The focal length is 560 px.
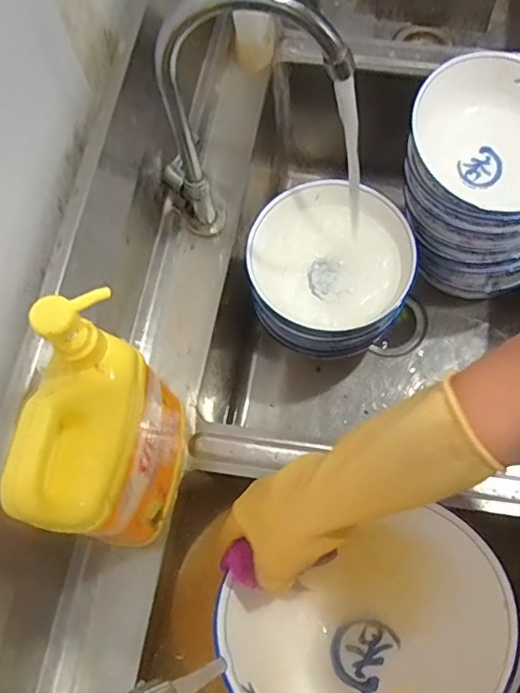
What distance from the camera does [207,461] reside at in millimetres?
580

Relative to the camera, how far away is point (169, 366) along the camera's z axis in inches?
24.56

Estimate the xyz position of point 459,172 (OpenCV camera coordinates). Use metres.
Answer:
(0.248, -0.212, 0.711)

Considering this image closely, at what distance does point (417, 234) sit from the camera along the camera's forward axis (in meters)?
0.720

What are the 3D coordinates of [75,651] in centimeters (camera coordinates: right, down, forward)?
(-17.2, 28.5, 51.3)

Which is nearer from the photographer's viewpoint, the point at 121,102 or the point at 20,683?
the point at 20,683

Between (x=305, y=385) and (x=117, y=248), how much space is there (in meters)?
0.342

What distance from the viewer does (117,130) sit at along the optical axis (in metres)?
0.611

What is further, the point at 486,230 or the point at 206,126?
the point at 206,126

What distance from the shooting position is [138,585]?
54.7 centimetres

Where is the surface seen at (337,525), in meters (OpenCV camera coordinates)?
(0.049, 0.115, 0.348)

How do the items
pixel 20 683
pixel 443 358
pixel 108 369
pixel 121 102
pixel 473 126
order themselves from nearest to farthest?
pixel 108 369, pixel 20 683, pixel 121 102, pixel 473 126, pixel 443 358

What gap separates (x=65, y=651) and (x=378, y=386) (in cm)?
50.8

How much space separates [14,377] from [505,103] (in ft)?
2.061

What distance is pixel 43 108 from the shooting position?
22.12 inches

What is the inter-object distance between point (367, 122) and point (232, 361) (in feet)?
1.287

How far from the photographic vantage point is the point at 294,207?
74.9 centimetres

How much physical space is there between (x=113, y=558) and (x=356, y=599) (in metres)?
0.249

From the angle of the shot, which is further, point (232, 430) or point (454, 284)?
point (454, 284)

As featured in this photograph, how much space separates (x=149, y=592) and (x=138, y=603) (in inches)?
0.57

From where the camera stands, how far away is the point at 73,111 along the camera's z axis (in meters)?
0.596

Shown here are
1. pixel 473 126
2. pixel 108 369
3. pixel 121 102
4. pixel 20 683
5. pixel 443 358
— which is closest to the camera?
pixel 108 369

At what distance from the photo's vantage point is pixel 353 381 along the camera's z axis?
80.8cm
